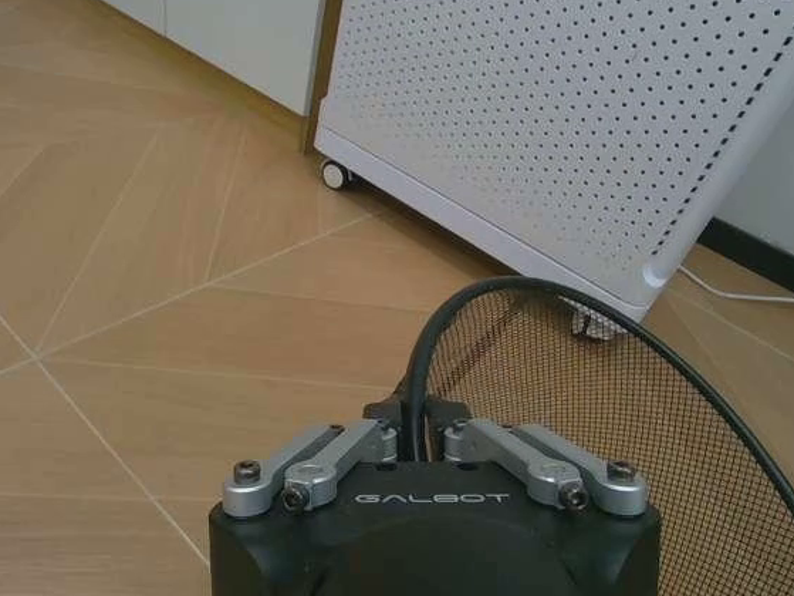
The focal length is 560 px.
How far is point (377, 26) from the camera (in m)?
0.758
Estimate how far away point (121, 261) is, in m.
0.683
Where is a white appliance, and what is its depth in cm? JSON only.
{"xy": [568, 93], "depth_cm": 62.9}
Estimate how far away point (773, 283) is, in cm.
103.0
